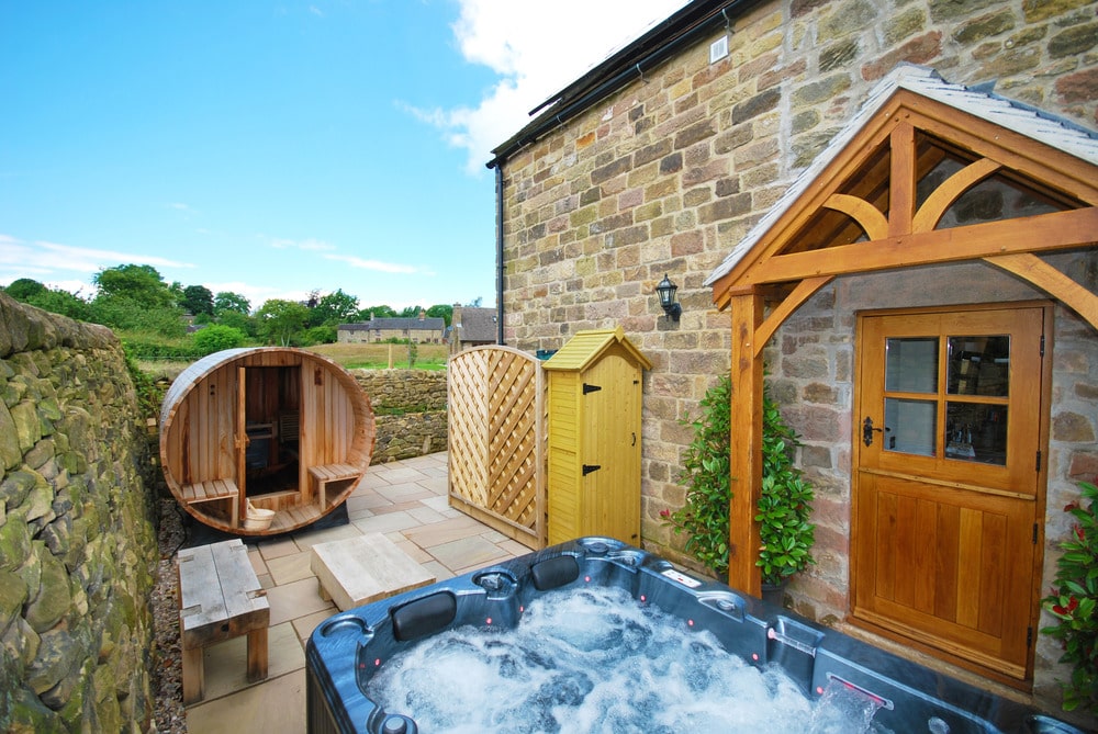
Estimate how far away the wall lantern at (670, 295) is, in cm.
375.2
